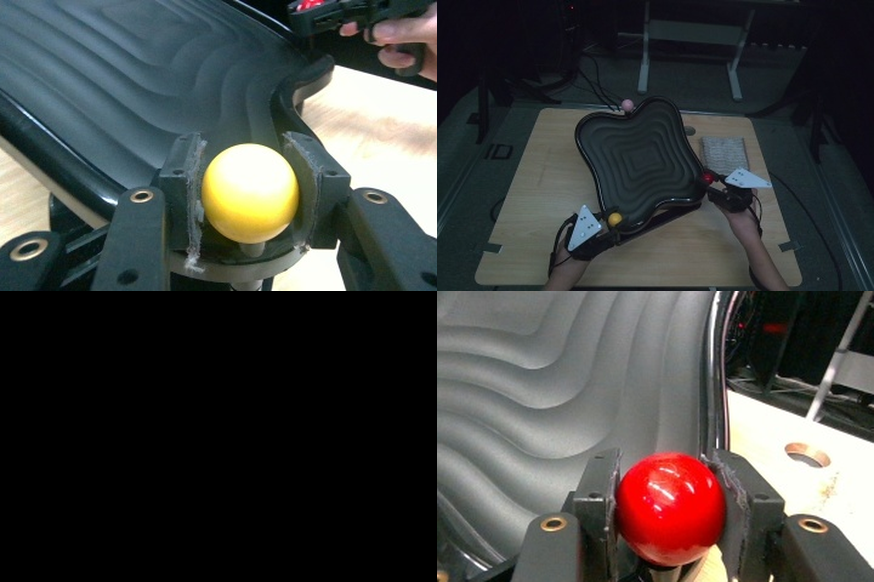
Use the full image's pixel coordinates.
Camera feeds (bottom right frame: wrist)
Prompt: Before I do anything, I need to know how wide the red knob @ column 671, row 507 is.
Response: It's about 1.3in across.

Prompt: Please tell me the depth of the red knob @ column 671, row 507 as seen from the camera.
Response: 3.3in.

